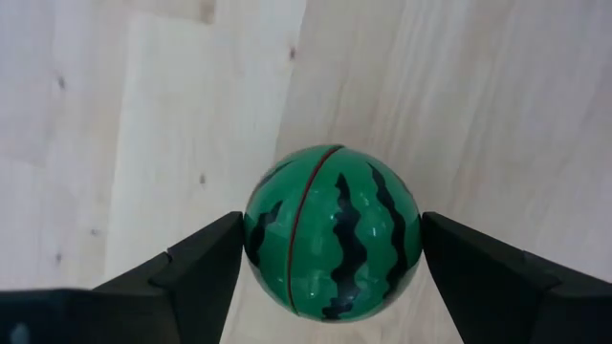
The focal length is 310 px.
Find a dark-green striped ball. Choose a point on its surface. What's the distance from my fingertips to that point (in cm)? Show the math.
Where the fingertips would meet: pixel (337, 228), depth ≈ 11.0 cm
Dark-green striped ball: pixel (333, 232), depth ≈ 8.8 cm
Forward = object depth - fingertip depth = 8.8 - 11.0 = -2.2 cm
Right of the fingertips ≈ -0.3 cm
Down from the fingertips ≈ -0.3 cm
Straight-line distance = √(forward² + right² + down²) = √((-2.2)² + (-0.3)² + (-0.3)²) = 2.2 cm
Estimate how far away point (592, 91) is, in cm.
14.2
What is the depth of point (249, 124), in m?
0.170
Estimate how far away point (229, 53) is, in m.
0.165
